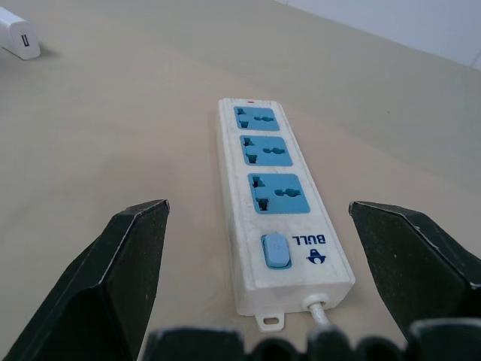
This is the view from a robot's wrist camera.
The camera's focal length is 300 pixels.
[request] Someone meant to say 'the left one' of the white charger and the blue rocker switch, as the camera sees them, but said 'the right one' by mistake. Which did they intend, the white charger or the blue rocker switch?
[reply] The white charger.
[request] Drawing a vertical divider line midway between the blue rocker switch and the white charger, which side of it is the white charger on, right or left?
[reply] Left.
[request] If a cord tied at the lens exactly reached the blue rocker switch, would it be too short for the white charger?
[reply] Yes.
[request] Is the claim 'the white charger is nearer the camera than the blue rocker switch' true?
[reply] No.
